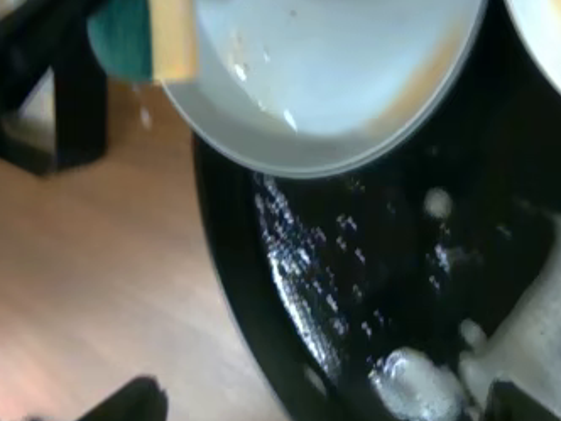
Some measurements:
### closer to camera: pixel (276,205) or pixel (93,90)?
Should be pixel (276,205).

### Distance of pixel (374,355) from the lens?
I'd say 28.1 cm.

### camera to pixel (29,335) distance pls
59.1 cm from the camera.

